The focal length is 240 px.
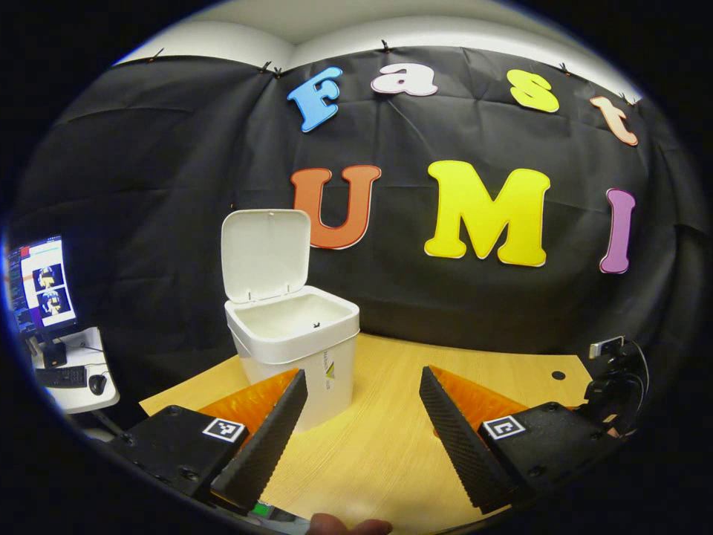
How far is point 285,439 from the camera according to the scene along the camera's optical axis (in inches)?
3.43

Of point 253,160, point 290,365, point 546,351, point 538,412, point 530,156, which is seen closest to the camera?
point 538,412

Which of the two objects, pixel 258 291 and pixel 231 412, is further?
pixel 258 291

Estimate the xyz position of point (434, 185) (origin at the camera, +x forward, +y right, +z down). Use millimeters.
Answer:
(578, 206, -252)

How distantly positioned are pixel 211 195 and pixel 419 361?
98.7 cm

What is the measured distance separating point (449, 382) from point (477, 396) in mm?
22

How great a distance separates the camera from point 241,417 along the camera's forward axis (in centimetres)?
7.7

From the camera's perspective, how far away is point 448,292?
0.619 meters

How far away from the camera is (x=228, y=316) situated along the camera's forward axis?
14.85 inches

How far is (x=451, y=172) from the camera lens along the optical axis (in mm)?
546

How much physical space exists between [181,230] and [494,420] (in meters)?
0.968

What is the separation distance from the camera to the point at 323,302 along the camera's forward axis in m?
0.481

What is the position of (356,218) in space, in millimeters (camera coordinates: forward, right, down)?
(685, 0, -163)

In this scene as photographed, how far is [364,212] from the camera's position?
67.4 cm

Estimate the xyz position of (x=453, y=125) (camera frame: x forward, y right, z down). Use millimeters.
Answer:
(516, 267, -460)

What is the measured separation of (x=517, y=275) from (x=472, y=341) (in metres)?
0.272

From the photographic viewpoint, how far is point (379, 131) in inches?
24.46

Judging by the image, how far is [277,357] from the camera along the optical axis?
0.298 m

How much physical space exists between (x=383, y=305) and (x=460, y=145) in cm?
57.9

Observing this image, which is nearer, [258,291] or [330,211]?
[258,291]

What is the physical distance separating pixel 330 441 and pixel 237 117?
124.6 cm

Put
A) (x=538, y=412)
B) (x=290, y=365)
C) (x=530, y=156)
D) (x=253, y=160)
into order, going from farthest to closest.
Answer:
(x=253, y=160) > (x=530, y=156) > (x=290, y=365) > (x=538, y=412)

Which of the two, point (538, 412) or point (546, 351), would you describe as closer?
point (538, 412)
